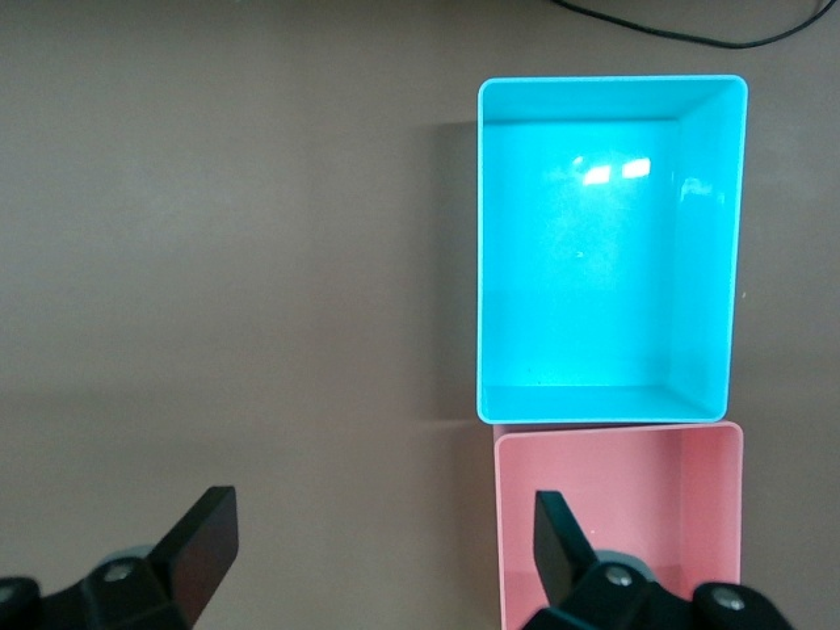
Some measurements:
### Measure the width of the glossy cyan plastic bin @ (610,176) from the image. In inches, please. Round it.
10 inches

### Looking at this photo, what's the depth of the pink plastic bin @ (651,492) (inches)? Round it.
24 inches

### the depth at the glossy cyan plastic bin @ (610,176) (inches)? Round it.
22 inches

